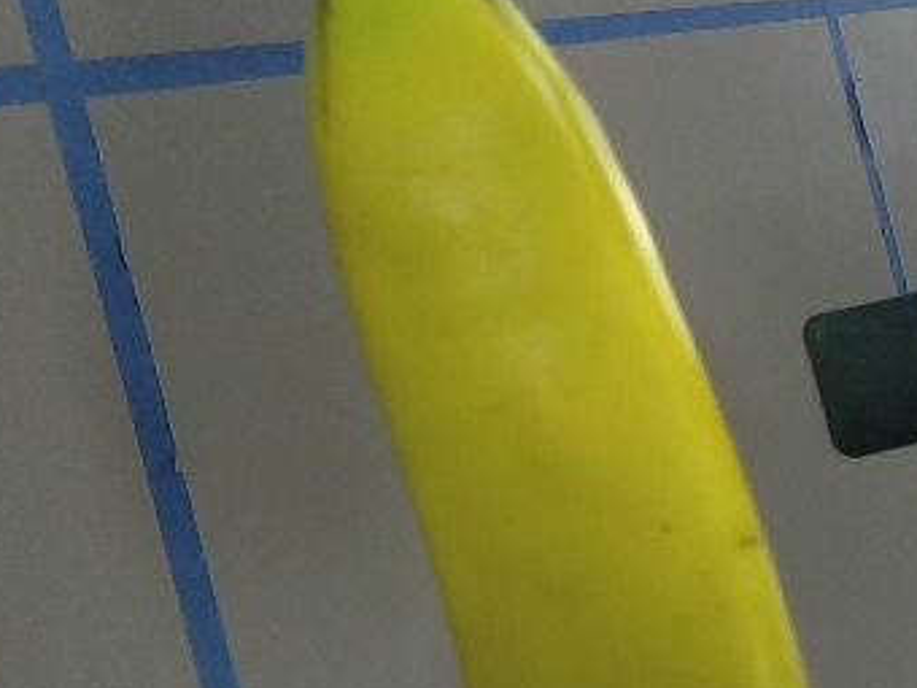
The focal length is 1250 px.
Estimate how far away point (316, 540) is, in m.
0.331
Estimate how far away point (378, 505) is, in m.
0.346
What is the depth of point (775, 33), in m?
0.514
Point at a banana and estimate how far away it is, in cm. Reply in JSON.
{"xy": [627, 648], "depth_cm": 11.6}
